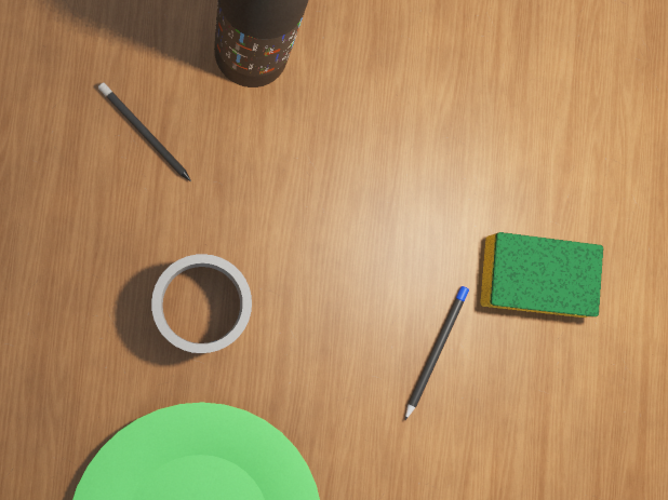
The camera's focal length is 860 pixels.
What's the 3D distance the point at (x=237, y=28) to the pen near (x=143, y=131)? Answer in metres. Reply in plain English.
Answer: That's roughly 0.178 m.
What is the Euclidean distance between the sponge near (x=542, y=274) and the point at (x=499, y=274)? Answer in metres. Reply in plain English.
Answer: Approximately 0.045 m.
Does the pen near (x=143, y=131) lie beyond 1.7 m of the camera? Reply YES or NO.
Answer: NO
